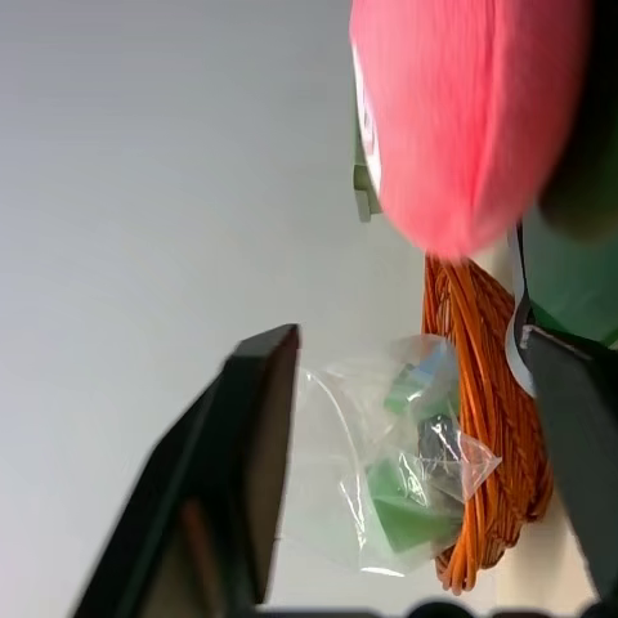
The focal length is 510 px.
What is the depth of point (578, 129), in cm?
9.8
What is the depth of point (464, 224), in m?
0.099
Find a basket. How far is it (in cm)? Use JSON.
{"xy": [478, 375], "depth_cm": 29.9}
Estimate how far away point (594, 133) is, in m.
0.095
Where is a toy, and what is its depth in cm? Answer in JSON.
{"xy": [465, 116], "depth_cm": 8.8}
